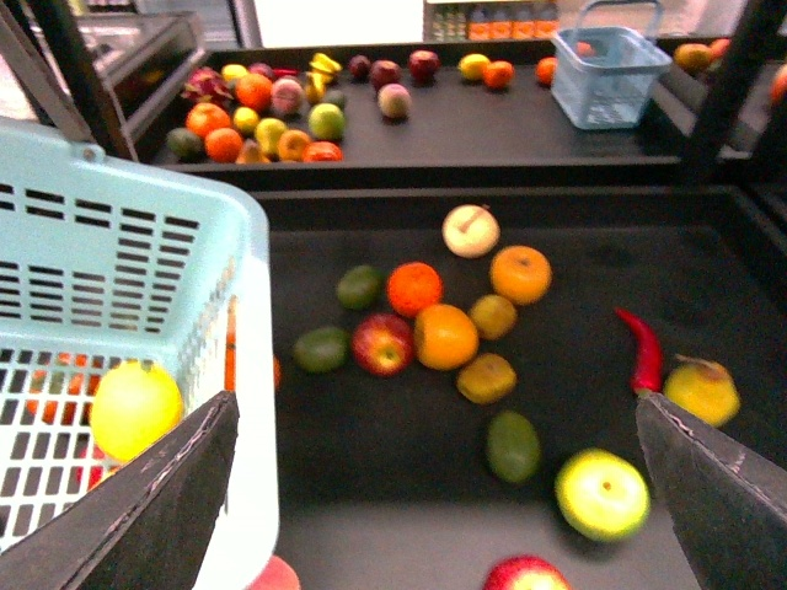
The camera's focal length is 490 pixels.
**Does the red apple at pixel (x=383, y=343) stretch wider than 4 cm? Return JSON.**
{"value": true}

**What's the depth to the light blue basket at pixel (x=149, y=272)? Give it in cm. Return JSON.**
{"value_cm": 40.6}

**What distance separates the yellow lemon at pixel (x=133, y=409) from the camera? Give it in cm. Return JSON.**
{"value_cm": 37.4}

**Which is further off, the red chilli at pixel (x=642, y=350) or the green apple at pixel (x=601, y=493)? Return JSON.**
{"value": "red chilli"}

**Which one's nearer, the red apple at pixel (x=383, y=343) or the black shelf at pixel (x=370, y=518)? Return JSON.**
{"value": "black shelf"}

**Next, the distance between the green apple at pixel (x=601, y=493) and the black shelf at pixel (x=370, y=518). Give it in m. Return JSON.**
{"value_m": 0.242}

